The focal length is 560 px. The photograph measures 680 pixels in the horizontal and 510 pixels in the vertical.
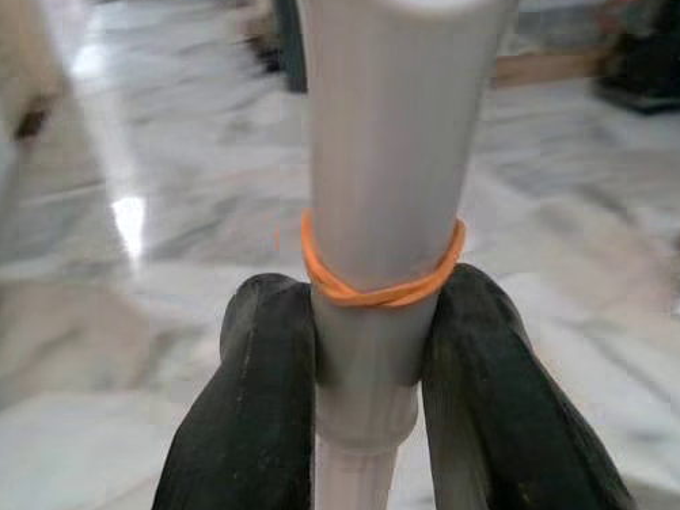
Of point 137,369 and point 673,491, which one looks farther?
point 137,369

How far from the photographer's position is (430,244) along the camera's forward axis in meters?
0.072

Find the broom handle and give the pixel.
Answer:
(384, 178)

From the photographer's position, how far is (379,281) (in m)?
0.073

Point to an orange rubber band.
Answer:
[376,296]

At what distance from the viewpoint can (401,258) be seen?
0.071 m

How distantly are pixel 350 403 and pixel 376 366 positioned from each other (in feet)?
0.037

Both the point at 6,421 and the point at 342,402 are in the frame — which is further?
the point at 6,421

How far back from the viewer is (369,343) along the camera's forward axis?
83 mm

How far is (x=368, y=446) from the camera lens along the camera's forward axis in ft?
0.348

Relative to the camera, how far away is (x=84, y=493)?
84.1 cm

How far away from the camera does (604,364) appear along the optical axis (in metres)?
1.027

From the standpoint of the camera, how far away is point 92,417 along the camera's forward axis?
950 millimetres

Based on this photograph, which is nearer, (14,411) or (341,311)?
(341,311)

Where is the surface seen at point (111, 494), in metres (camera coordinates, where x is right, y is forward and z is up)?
(-0.353, 0.838, -0.371)

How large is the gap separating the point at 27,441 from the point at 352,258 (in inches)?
40.99

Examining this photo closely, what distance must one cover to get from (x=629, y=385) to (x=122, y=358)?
94.0 centimetres

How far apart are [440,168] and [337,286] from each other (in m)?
0.021

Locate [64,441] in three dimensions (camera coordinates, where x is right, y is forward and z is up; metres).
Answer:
(-0.463, 0.911, -0.314)
